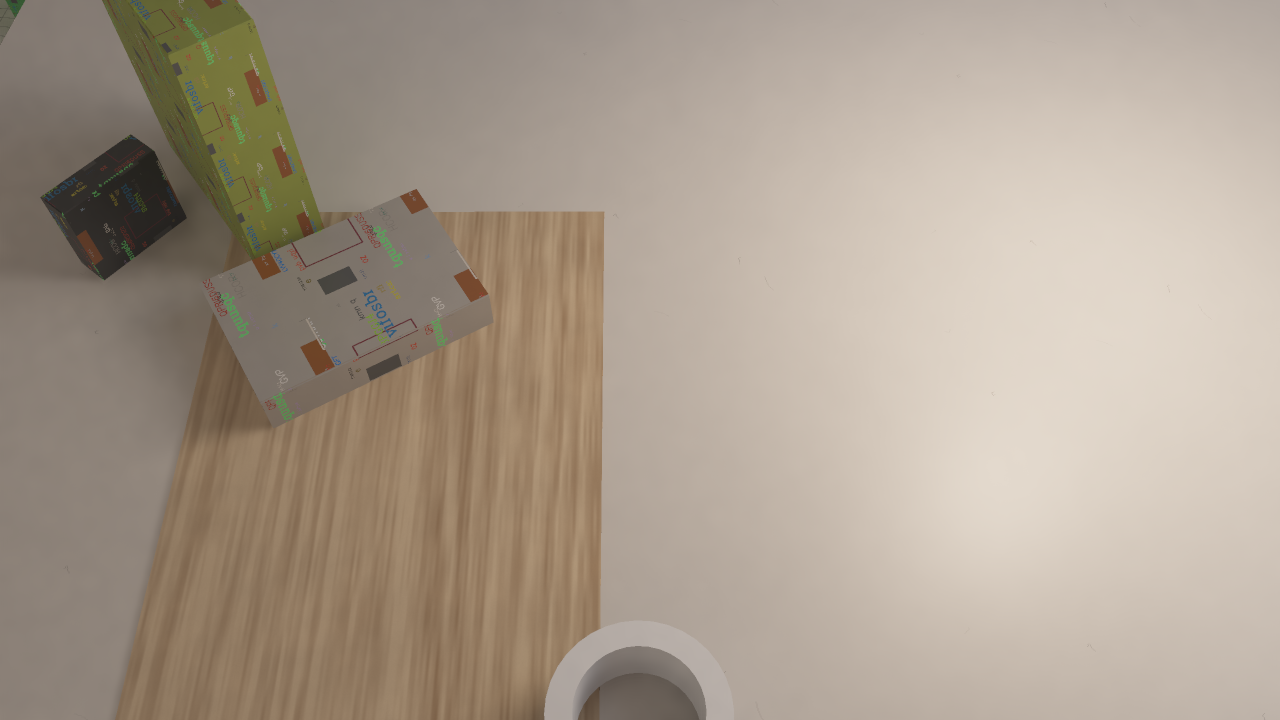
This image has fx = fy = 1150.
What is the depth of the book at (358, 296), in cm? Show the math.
Physical size ≈ 17.3 cm
Opposite edges: (236, 355), (457, 249)
Size in pixels = sqrt((457 - 236)^2 + (355 - 249)^2) = 245 px
Depth = focal length * physical size / size in pixels = 1150 * 17.3 / 245 = 81.2 cm
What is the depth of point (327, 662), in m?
0.71
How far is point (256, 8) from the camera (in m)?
1.05
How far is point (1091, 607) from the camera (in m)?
0.74
